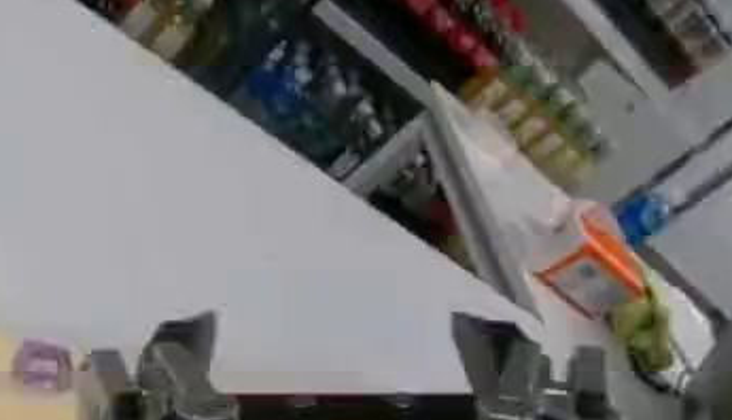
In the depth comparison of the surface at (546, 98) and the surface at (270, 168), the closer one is the surface at (270, 168).
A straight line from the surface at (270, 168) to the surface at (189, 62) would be 0.9 m long.
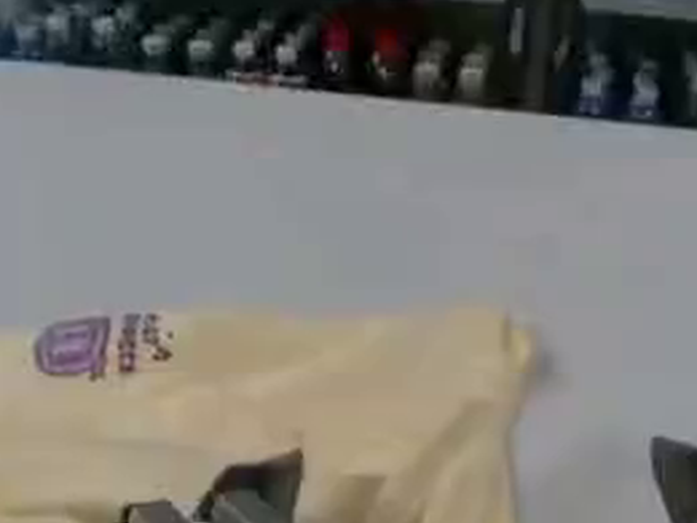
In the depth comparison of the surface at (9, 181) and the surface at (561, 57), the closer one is the surface at (9, 181).
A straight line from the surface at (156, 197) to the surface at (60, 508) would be 0.2 m long.
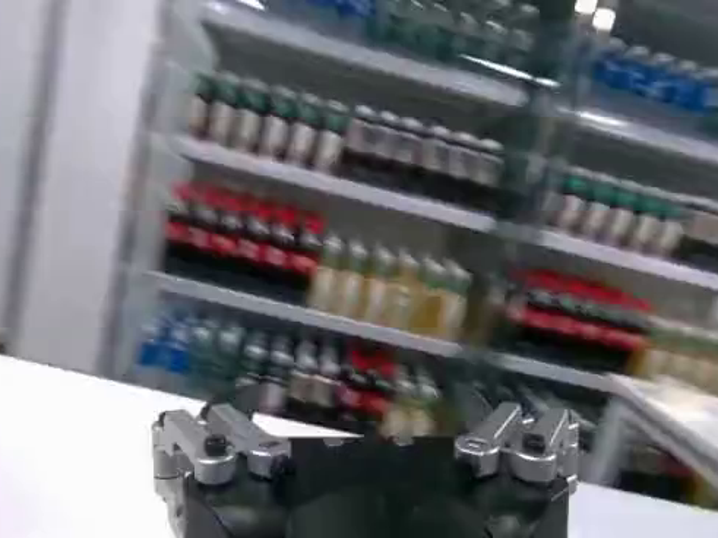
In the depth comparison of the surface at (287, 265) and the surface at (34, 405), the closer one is the surface at (34, 405).
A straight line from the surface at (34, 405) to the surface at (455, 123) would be 1.4 m long.
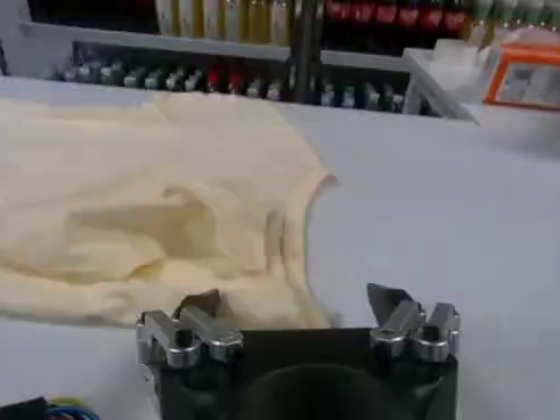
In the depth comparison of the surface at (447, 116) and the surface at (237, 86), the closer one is the surface at (447, 116).
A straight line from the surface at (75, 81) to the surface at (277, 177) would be 1.2 m long.
